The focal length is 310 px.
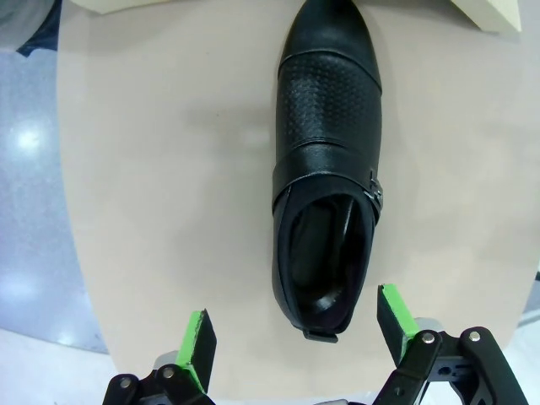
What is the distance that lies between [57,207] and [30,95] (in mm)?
565

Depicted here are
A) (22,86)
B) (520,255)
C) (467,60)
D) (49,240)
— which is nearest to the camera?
(467,60)

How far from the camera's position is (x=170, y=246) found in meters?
0.291

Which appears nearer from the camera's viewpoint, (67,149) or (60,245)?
(67,149)

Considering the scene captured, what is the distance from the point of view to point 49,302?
4.618ft

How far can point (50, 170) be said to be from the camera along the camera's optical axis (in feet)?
3.818

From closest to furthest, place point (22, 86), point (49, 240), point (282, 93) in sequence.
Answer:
1. point (282, 93)
2. point (22, 86)
3. point (49, 240)

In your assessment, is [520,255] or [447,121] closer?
[447,121]

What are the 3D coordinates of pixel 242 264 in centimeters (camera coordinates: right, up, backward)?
(-3.0, -5.6, -29.9)

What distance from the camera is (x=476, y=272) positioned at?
0.316 metres

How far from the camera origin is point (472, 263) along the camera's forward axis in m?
0.312

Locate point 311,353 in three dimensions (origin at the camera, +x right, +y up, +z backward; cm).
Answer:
(4.7, -17.4, -33.8)

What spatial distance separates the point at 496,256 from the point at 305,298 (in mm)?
264

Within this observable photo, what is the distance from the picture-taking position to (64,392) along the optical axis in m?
1.663

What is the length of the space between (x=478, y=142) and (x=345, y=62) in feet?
0.596

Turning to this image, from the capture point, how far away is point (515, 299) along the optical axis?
0.336 metres

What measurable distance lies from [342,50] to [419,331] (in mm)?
194

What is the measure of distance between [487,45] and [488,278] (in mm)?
281

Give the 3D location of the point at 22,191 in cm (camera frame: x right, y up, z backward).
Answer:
(-128.1, 8.1, -119.5)

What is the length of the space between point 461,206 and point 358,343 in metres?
0.200

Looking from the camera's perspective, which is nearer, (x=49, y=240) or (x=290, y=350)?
(x=290, y=350)

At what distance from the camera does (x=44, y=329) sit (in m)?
1.484

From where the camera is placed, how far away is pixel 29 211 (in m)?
1.228
